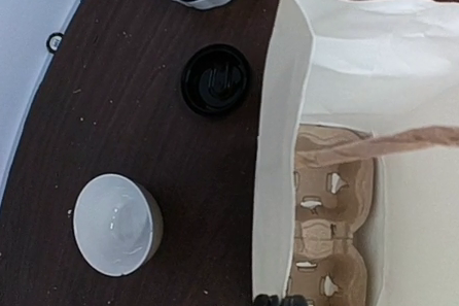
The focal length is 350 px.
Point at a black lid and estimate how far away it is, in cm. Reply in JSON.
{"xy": [216, 73], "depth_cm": 41.8}
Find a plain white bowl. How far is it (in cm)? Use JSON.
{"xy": [117, 217], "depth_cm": 39.5}
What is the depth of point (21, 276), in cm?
43.5
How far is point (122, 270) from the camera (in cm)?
33.9
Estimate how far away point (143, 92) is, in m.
0.447
